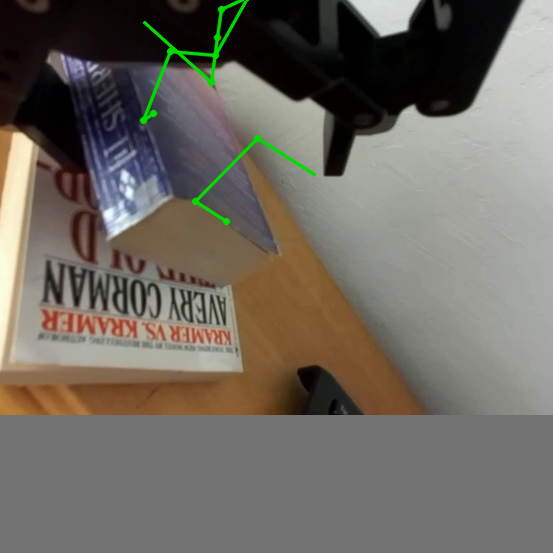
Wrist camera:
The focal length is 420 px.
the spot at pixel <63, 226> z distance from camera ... 6.3 inches.
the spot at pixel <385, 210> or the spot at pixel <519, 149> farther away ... The spot at pixel <385, 210>.
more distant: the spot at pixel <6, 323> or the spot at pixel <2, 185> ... The spot at pixel <2, 185>.
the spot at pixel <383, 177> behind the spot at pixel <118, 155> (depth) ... 8.2 inches.
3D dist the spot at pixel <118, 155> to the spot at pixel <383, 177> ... 9.8 inches.
